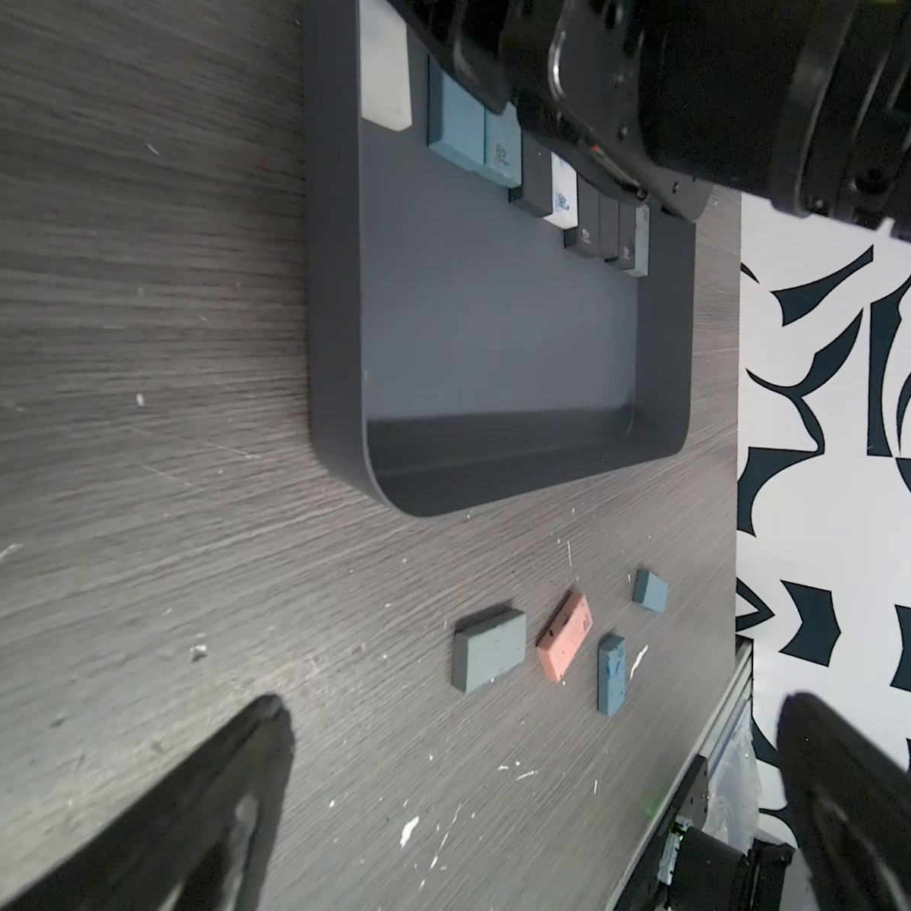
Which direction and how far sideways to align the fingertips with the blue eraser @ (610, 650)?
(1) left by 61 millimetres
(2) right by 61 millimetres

(2) right by 61 millimetres

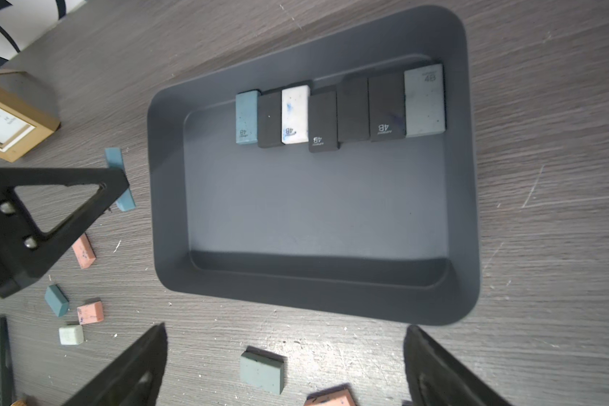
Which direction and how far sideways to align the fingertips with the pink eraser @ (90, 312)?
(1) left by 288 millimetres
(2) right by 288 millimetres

(1) left by 288 millimetres

